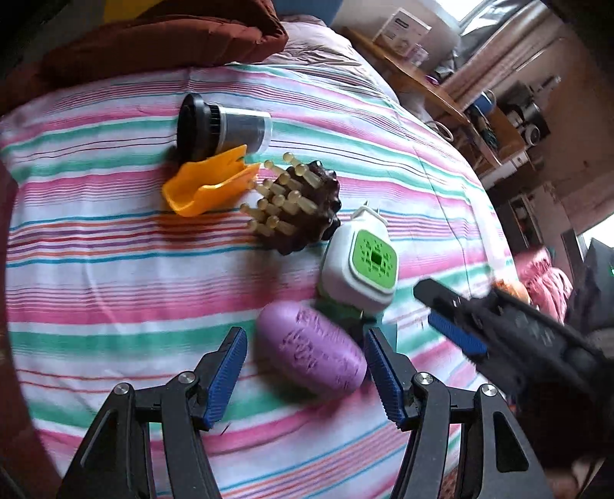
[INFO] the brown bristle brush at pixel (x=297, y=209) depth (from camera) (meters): 0.128
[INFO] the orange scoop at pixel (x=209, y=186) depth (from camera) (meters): 0.125
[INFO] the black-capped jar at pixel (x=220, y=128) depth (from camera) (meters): 0.128
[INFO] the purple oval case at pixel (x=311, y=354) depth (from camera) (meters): 0.120
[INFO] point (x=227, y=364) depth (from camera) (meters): 0.088
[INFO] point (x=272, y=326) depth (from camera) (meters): 0.122
